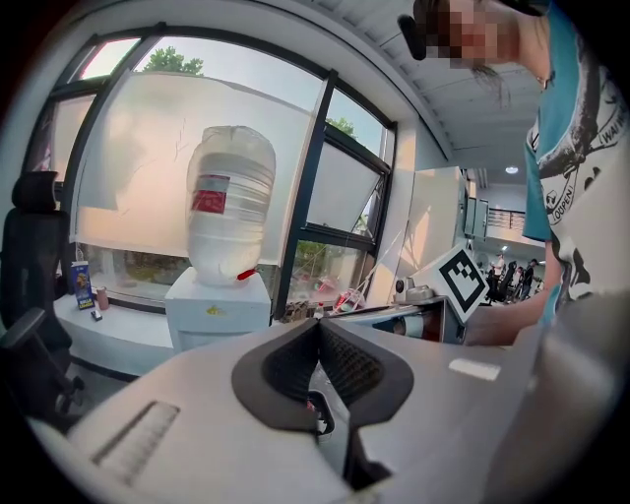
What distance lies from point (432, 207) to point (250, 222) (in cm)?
132.2

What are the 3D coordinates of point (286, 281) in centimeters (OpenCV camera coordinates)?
(-20.3, 21.8, 99.3)

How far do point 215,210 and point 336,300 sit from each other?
4.035ft

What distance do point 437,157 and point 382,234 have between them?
4.732ft

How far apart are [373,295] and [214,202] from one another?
150.2cm

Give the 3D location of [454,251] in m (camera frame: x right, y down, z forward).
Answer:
(0.152, 0.002, 0.129)

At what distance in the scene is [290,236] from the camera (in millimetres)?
955

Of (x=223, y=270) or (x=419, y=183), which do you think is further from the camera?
(x=419, y=183)

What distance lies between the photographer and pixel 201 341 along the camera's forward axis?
0.335 m

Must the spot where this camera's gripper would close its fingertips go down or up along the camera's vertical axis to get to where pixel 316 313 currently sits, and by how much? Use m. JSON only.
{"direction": "down", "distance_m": 0.400}

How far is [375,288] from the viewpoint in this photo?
1412 mm

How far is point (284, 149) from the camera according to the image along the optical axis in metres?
0.905

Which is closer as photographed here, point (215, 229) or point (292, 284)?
point (215, 229)

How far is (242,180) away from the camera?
0.343 metres

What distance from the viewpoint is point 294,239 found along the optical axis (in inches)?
38.32

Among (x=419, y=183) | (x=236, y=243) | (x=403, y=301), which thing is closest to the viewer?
(x=403, y=301)

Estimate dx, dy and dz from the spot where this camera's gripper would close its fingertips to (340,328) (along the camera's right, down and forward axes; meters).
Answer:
(0.007, -0.003, -0.022)

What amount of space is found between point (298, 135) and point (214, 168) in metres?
0.890

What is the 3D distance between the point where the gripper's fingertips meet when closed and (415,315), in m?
0.096

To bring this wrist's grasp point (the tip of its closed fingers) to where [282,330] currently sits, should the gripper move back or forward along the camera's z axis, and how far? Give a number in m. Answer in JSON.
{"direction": "back", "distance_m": 0.026}

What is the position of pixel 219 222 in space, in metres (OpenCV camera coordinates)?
(-0.246, -0.067, 0.333)

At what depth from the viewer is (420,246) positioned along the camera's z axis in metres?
1.083

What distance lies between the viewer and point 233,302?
0.354 m

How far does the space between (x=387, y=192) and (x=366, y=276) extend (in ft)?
2.956

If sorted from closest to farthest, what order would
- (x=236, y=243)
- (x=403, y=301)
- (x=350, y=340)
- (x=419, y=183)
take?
1. (x=350, y=340)
2. (x=403, y=301)
3. (x=236, y=243)
4. (x=419, y=183)

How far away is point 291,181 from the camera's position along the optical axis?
976 millimetres

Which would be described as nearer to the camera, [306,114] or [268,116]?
[268,116]
